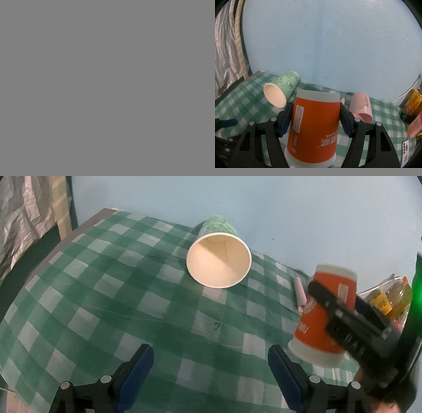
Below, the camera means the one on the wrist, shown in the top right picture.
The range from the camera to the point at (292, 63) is 322 mm.
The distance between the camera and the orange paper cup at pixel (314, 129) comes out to 73 mm.
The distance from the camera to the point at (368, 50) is 206 mm.
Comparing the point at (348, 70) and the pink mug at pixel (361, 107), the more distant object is the point at (348, 70).
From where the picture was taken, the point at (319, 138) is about 71 mm away.
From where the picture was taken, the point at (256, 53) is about 351 mm away.
